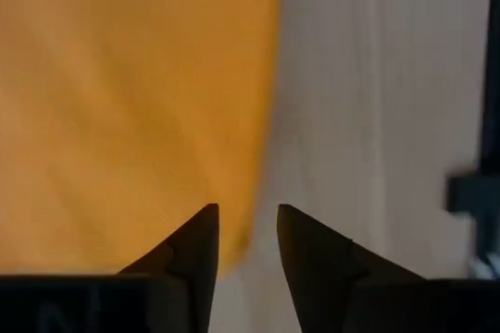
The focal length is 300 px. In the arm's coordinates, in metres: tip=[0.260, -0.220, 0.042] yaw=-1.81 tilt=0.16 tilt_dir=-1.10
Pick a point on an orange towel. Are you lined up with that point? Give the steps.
Orange towel: at (99, 95)
Where the gripper would land: (235, 185)
Offset right in the picture ≈ -0.062 m
Offset up in the picture ≈ 0.046 m
Picture right, in the arm's axes = (cos(yaw), sin(yaw)) = (cos(-1.81), sin(-1.81)) = (-0.237, -0.972)
Picture up, in the arm's axes = (-sin(yaw), cos(yaw)) = (0.972, -0.237)
Move = offset right · picture right + offset up · picture up = -0.062 · (-0.237, -0.972) + 0.046 · (0.972, -0.237) = (0.059, 0.049) m
Goal = tip + move = (0.260, -0.220) + (0.059, 0.049) = (0.319, -0.171) m
Distance to move = √(0.059² + 0.049²) = 0.077 m
Lined up (within 0.02 m)? 0.077 ≥ 0.02, so no
